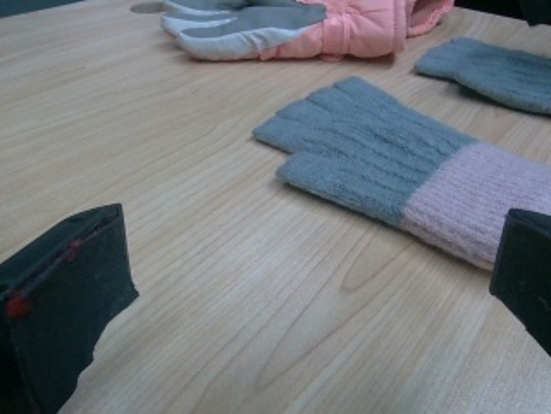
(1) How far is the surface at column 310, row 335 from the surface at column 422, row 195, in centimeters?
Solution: Somewhere around 8.0 cm.
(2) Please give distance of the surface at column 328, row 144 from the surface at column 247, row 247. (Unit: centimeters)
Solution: I get 7.8 cm.
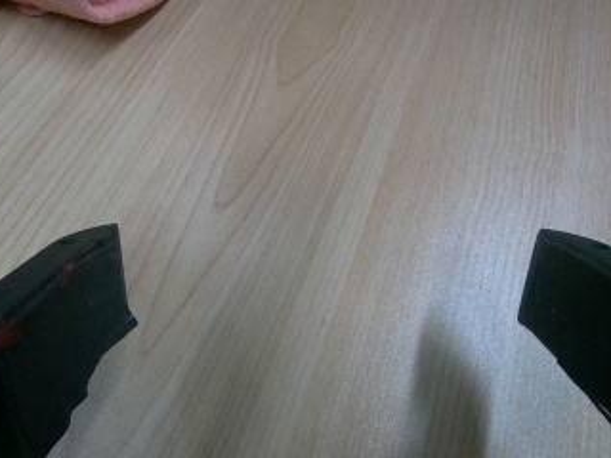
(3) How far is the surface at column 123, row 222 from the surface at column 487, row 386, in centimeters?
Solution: Somewhere around 11.9 cm.
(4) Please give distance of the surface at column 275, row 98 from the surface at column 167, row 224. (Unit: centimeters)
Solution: I get 6.4 cm.
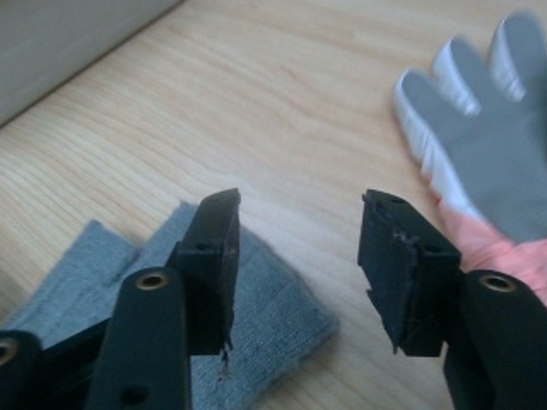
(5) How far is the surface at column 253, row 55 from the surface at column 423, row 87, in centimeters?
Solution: Somewhere around 12.9 cm.
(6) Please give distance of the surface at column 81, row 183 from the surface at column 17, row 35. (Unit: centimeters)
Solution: I get 11.1 cm.
